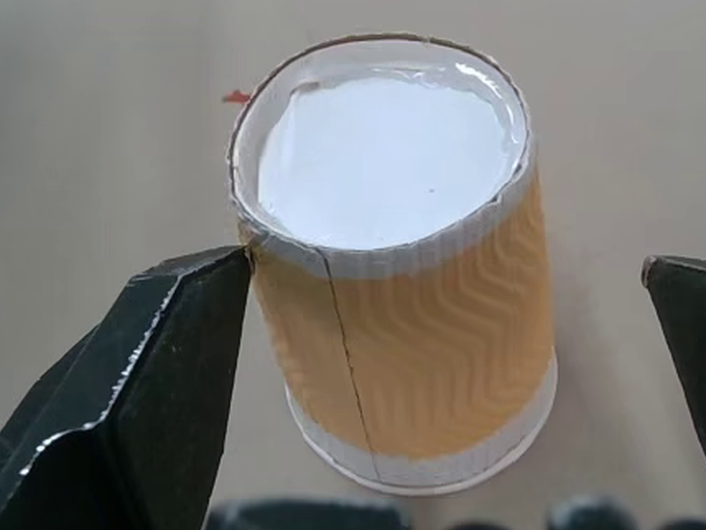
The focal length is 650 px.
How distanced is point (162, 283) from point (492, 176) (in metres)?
0.053

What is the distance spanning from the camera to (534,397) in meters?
0.148

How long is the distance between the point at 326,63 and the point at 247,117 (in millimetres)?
19

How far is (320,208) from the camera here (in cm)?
10.4

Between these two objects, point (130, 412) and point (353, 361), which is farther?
point (353, 361)

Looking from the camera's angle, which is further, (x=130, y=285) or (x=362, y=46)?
(x=362, y=46)

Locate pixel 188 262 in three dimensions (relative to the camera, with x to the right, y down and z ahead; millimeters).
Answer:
(-23, -1, 94)

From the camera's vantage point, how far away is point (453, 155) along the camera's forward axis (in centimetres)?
10.6

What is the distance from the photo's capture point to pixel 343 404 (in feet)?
0.429

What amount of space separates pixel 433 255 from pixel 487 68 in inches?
1.66

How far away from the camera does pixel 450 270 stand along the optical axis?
107mm

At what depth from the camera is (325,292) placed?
0.108 metres

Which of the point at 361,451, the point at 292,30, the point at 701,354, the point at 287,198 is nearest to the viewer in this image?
the point at 701,354

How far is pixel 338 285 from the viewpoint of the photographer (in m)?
0.105

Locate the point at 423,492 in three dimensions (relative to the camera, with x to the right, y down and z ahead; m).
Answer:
(0.016, 0.052, 0.149)

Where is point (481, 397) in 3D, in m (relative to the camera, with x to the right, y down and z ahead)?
(0.026, 0.027, 0.131)

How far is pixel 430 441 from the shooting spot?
136mm

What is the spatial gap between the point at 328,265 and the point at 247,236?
0.017 meters

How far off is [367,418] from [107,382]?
2.99 inches

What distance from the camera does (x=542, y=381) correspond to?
5.91 inches

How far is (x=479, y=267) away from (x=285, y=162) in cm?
3.8

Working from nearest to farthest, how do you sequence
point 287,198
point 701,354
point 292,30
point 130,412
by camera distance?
point 130,412 → point 701,354 → point 287,198 → point 292,30

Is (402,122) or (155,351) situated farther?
(402,122)
